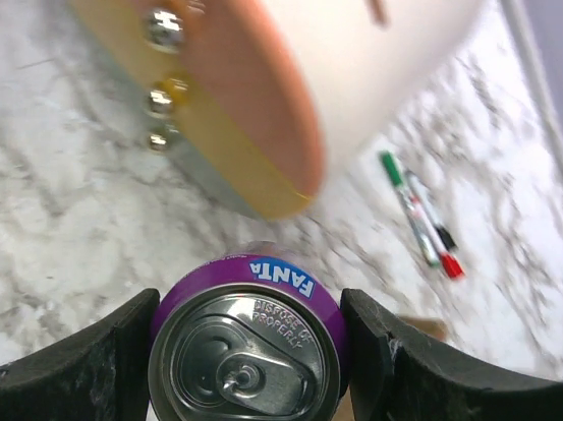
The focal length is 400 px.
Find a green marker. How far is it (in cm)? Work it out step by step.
Position in the image: (403, 190)
Opposite edges: (385, 151), (436, 266)
Size in pixels = sqrt((436 - 385)^2 + (266 - 151)^2) = 126 px
Physical size: about 14.3 cm
Depth = focal length * physical size / size in pixels = 400 * 14.3 / 126 = 45.4 cm
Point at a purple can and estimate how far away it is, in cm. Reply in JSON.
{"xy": [249, 360], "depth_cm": 11.0}
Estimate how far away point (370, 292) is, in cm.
43.4
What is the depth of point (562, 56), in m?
0.520
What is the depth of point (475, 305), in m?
0.469
